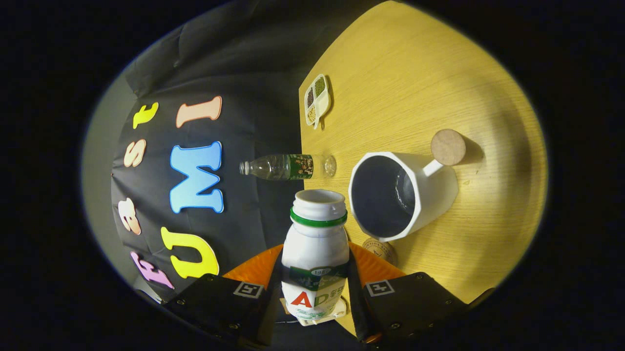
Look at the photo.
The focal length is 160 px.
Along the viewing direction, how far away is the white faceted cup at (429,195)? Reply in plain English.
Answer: The distance between the camera and the white faceted cup at (429,195) comes out to 9.9 cm.
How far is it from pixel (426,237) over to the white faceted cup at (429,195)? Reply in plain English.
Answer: The estimated distance from the white faceted cup at (429,195) to pixel (426,237) is 13.0 cm.
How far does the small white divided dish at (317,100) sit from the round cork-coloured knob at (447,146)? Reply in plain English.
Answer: The real-world distance between the round cork-coloured knob at (447,146) and the small white divided dish at (317,100) is approximately 48.1 cm.
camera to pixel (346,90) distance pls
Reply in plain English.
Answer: From where the picture was taken, pixel (346,90) is about 34.0 cm away.
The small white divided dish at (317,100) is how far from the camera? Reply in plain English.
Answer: The small white divided dish at (317,100) appears at a camera distance of 45.3 cm.
